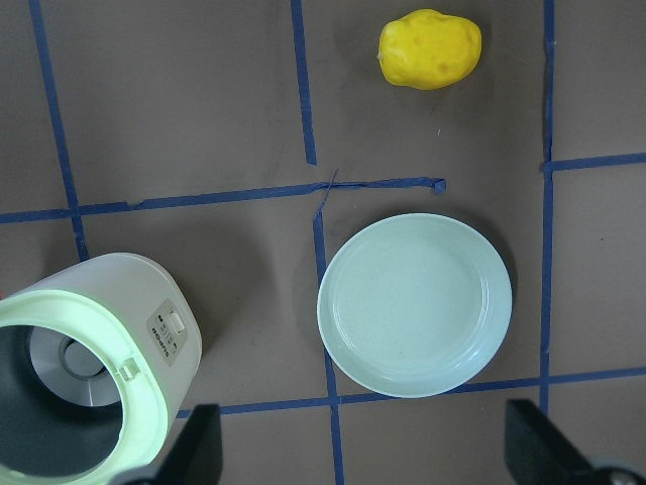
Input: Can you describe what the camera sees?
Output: The camera looks down at a grey surface marked with lines of blue tape. A lumpy yellow object sits near the top, a pale plate lies right of centre, and a white cylindrical container with an open end is at the lower left. Two dark gripper fingers show at the bottom edge.
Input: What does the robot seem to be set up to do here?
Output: It may be set up to pick up the yellow object and put it on the plate or in the container, though nothing is being held yet.
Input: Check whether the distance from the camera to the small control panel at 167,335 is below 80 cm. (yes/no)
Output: yes
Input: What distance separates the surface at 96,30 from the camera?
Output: around 43.6 cm
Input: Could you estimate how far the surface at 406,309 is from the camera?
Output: around 49.3 cm
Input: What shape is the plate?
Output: The plate is round.
